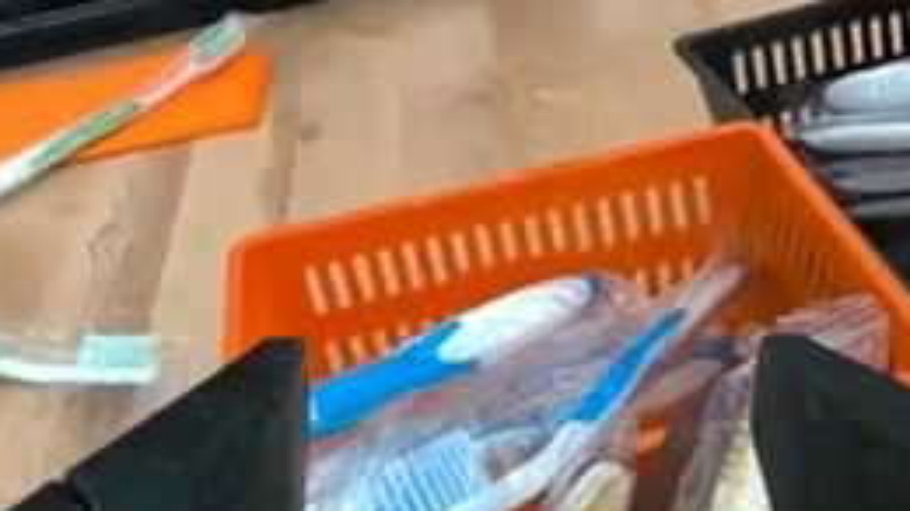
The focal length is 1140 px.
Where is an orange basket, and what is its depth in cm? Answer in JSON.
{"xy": [348, 281], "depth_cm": 32.0}
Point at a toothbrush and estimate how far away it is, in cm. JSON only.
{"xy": [222, 40], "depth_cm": 54.4}
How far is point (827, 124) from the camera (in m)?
0.348
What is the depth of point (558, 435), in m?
0.211
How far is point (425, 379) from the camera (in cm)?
25.4
